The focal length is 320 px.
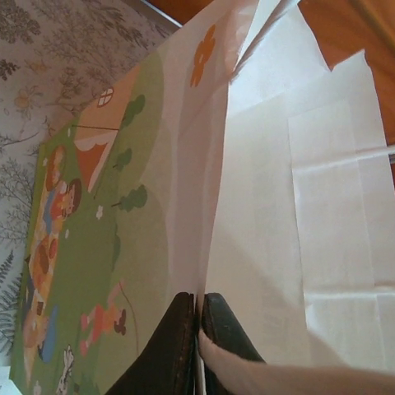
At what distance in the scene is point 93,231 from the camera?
0.18 metres

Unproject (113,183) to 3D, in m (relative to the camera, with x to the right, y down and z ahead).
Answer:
(-0.047, -0.008, 0.177)

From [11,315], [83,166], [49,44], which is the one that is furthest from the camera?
[49,44]

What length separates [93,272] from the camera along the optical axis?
0.573 ft

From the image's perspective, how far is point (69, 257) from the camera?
0.20 m

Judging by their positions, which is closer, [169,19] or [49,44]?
[49,44]

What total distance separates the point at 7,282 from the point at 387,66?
2.163 feet

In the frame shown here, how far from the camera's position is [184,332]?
6.9 centimetres

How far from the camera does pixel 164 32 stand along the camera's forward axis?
1.482 feet

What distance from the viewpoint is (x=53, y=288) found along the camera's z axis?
0.703 feet

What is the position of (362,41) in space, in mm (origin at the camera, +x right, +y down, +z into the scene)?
(268, -254, 520)

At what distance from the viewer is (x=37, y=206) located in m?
0.28

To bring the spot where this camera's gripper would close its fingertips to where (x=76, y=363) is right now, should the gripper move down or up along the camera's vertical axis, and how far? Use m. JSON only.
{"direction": "down", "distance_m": 0.057}

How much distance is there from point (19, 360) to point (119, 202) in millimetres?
179

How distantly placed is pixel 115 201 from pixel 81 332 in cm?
7.3

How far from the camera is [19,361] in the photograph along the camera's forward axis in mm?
247

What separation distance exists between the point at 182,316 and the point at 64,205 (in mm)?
179

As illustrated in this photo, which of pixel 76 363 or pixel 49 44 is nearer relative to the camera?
pixel 76 363

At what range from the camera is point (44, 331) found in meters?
0.21

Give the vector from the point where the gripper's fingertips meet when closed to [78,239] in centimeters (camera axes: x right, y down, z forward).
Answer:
(-7.4, -0.7, 10.2)

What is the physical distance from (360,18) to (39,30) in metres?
0.45

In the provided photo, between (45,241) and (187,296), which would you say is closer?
(187,296)

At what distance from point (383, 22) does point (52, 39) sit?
1.537ft

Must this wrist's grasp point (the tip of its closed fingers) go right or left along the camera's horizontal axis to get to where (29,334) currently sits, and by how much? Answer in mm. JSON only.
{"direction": "left", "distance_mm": 126}

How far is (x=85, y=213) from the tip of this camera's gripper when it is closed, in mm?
126

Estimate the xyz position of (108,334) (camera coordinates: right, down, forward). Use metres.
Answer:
(-0.042, 0.065, 0.151)

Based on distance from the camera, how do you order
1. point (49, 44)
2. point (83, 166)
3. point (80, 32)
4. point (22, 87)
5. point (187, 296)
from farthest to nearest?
point (80, 32) > point (49, 44) > point (22, 87) > point (83, 166) > point (187, 296)
